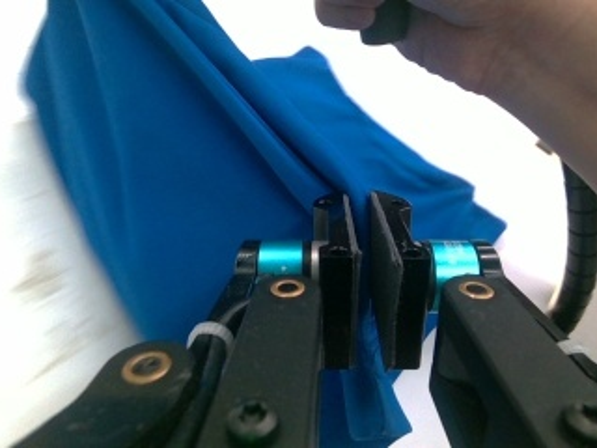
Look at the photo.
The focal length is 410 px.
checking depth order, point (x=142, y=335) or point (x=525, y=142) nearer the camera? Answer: point (x=142, y=335)
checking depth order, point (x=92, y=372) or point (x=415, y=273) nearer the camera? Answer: point (x=415, y=273)
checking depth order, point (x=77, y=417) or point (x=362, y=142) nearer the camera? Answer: point (x=77, y=417)
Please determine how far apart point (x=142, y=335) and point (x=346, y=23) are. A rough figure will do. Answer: 149 mm
